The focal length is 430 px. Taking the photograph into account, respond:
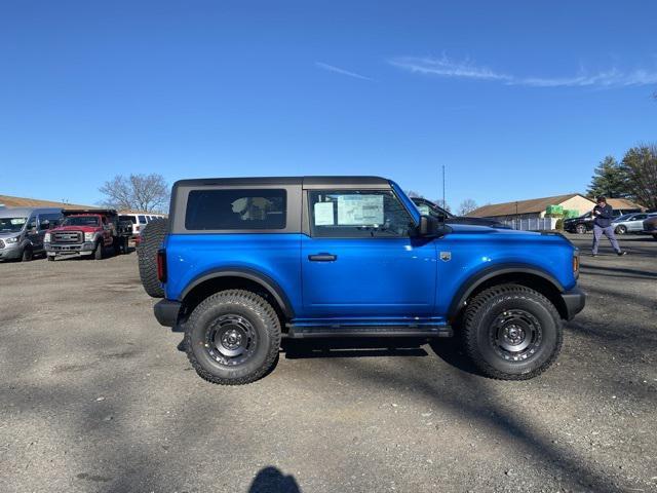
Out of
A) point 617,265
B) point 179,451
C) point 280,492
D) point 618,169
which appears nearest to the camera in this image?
point 280,492

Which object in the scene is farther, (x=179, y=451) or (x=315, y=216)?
(x=315, y=216)

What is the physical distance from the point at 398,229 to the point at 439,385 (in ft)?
4.90

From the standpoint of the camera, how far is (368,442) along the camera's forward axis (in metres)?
3.01

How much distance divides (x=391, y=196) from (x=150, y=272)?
2.68 m

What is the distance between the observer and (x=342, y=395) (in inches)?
149

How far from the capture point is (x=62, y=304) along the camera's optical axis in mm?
7953

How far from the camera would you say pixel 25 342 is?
5547 millimetres

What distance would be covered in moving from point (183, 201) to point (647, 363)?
4856mm

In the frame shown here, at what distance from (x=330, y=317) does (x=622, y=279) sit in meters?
7.67

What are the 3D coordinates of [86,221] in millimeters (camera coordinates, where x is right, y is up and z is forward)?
(-10194, 1061, 18219)

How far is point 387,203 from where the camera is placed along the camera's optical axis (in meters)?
4.24

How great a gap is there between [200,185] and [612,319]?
5.64 metres

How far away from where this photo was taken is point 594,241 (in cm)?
1316

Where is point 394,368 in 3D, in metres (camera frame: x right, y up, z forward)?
(0.67, -1.24, 4.39)

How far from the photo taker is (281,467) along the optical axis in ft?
8.95

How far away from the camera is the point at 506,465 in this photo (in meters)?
2.69

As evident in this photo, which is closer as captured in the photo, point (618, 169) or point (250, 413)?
point (250, 413)

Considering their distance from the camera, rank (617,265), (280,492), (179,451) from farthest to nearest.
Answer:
(617,265), (179,451), (280,492)

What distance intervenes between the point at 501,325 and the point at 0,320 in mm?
7278

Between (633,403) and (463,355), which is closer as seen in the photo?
(633,403)

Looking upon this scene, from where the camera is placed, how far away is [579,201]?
67750 mm

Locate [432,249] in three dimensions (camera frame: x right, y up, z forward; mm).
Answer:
(990, -24, 4105)
